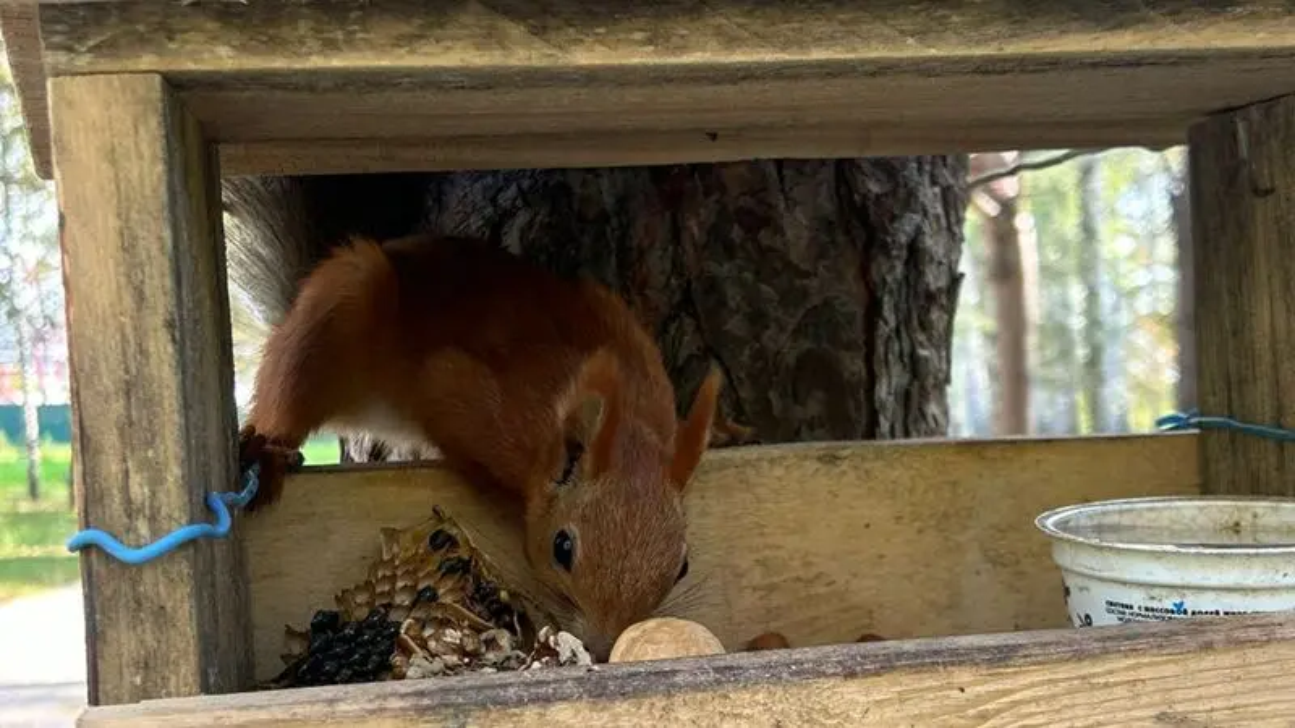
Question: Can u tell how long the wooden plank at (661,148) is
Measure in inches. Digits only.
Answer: 13.4

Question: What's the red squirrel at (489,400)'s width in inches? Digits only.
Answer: 3.1

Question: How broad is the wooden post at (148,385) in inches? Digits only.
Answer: 1.7

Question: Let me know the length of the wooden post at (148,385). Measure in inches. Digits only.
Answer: 6.6

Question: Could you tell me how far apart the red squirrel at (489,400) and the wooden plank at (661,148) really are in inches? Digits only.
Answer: 4.4

